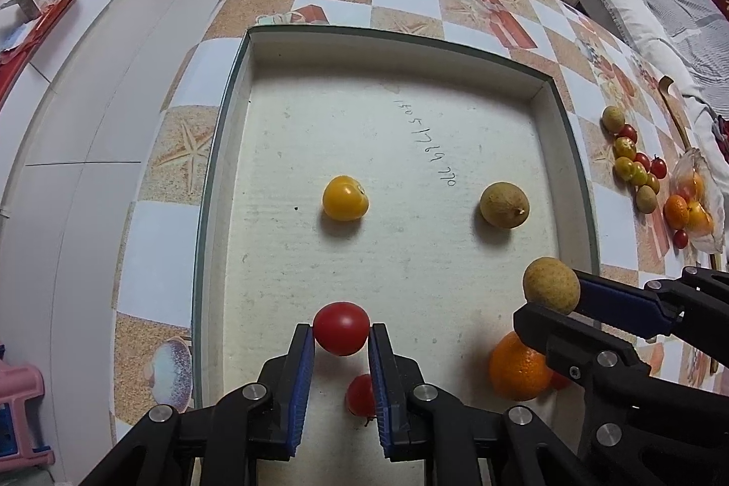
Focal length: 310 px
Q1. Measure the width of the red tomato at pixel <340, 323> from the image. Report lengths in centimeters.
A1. around 2 centimeters

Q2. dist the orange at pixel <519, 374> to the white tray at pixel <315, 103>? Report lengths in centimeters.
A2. around 19 centimeters

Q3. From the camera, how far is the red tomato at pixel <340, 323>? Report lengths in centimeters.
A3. around 11 centimeters

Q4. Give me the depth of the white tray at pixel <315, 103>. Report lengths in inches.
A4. around 7 inches

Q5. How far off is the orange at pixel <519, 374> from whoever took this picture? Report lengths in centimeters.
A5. around 13 centimeters

